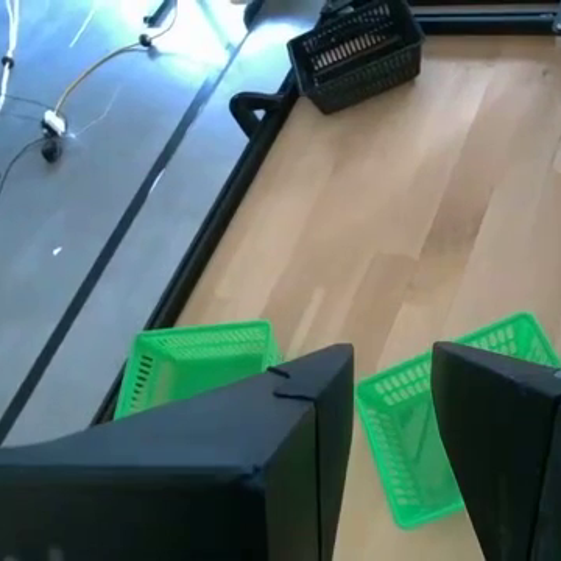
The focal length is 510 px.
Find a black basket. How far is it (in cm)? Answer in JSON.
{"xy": [351, 38], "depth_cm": 67.7}
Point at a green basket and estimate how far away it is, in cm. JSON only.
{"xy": [192, 359], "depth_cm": 53.3}
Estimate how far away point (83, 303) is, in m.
2.139
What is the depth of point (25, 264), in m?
2.405
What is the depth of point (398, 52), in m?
0.589
